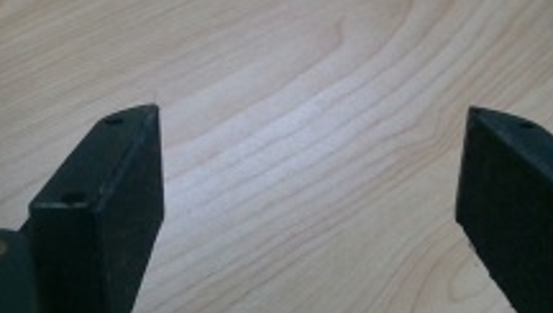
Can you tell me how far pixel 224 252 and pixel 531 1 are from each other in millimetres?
222

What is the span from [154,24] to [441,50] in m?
0.141

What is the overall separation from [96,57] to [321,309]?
14.3 centimetres

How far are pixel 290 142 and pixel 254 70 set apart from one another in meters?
0.040

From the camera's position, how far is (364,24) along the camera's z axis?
0.277 metres

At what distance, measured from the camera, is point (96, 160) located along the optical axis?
8.0 cm

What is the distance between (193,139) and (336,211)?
0.066 metres

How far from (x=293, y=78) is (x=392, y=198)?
0.230ft

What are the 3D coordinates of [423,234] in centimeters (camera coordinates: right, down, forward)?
(5.9, 3.1, 22.8)

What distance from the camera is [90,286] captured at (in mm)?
73

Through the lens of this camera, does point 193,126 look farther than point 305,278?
Yes

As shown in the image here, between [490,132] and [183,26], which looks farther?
[183,26]

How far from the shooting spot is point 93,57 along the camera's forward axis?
0.243 meters

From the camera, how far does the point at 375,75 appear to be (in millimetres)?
262

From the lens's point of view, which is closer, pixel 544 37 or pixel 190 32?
pixel 190 32

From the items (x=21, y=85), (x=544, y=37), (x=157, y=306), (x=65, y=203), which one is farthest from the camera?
(x=544, y=37)

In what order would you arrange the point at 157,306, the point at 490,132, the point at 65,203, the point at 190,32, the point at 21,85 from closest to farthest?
1. the point at 65,203
2. the point at 490,132
3. the point at 157,306
4. the point at 21,85
5. the point at 190,32

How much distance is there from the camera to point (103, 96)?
0.235 m

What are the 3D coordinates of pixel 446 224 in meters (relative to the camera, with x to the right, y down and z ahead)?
(0.069, 0.027, 0.231)

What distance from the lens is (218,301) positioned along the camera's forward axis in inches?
7.96

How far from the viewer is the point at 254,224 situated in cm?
21.8

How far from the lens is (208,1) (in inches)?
10.59

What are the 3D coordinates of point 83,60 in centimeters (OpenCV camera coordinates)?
(-8.6, -4.3, 24.1)
